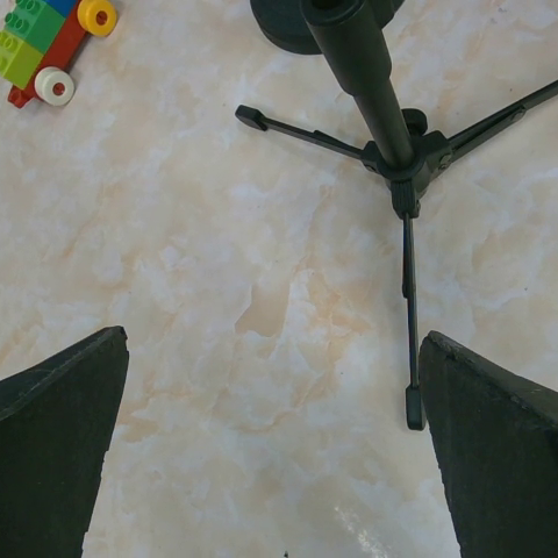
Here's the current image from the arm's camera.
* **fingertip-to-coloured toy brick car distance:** 349 millimeters
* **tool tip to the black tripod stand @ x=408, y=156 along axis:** 104 millimeters
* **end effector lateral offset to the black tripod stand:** Right: 62 millimeters
